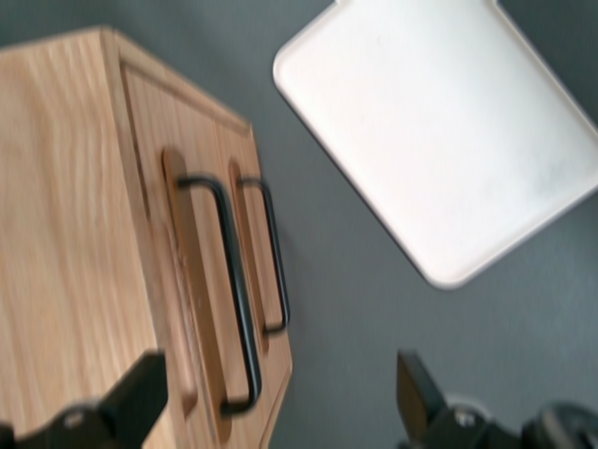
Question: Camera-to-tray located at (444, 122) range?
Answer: 0.493 metres.

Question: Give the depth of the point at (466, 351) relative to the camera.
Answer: 0.517 metres.

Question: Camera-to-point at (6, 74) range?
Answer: 0.212 metres.

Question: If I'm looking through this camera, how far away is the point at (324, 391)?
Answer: 0.550 metres.

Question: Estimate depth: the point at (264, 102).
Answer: 0.522 metres.

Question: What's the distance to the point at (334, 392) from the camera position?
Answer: 0.549 metres.

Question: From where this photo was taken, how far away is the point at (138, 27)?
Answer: 0.536 metres.

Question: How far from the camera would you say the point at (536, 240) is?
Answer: 0.491 metres.

